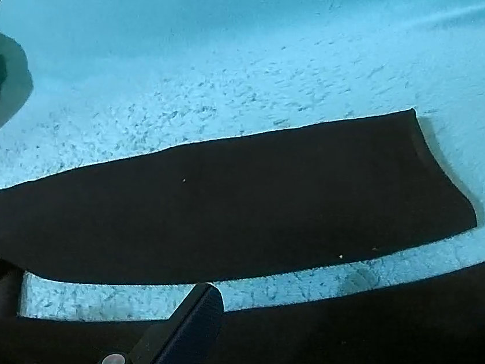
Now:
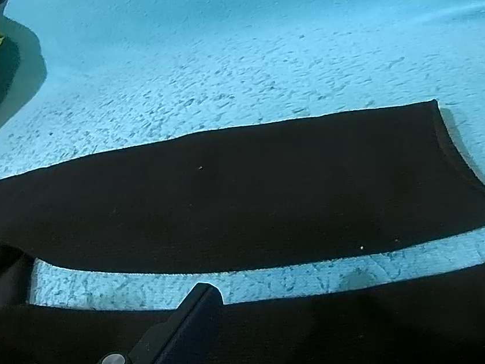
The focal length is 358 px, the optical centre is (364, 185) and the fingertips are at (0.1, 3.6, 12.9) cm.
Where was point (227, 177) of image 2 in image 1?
[210, 189]
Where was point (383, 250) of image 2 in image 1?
[362, 258]
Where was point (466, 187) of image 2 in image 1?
[443, 194]
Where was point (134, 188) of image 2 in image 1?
[119, 201]
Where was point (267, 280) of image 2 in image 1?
[250, 290]
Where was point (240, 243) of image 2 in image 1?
[225, 253]
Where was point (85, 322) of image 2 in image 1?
[76, 332]
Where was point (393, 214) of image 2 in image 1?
[372, 223]
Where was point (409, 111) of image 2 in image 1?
[388, 120]
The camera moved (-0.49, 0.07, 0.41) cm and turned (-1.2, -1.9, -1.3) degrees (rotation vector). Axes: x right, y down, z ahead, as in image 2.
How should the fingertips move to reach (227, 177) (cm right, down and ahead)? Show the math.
Same point in image 1: (210, 189)
Lens distortion: too large to triangulate
Estimated depth ~ 21.6 cm
Right of the camera ~ -8.7 cm
Down from the camera ~ -0.5 cm
From the fingertips = (right, down, depth) - fingertips = (-8.7, -0.5, 21.6) - (0.1, 3.6, 12.9) = (-8.8, -4.1, 8.7) cm
Between the fingers? no
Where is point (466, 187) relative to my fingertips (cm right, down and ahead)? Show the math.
Same point in image 1: (443, 194)
Lens distortion: small
Without the rotation = (443, 194) rotated by (1.2, 1.9, 1.3) degrees = (455, 188)
Parallax in x = 455 - 466 = -11 px
Pixels from centre = 455 - 364 = 91 px
Depth = (focal length * move right - pixels from centre * move ahead) / parallax = (358 * (-0.49) - 91 * 0.41) / (-11) = (-175.42 - 37.31) / (-11) = -212.73 / (-11) = 19.3 cm
Right of the camera ~ 5.7 cm
Down from the camera ~ 0.1 cm
From the fingertips = (right, down, depth) - fingertips = (5.7, 0.1, 19.3) - (0.1, 3.6, 12.9) = (5.6, -3.5, 6.4) cm
Between the fingers? no
